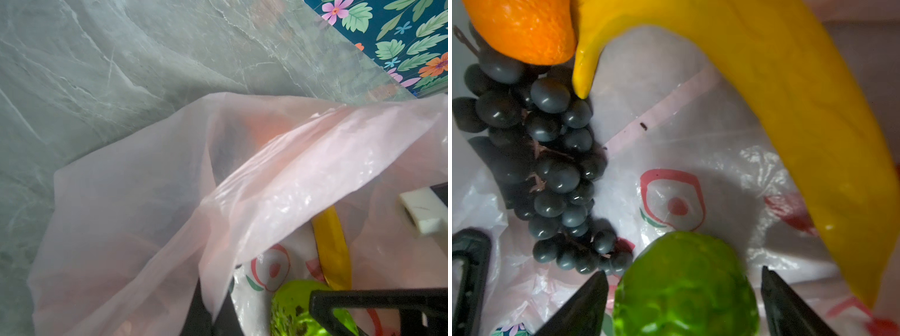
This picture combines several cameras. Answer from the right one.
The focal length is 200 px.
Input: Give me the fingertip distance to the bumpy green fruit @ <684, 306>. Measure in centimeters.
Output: around 1.3 centimetres
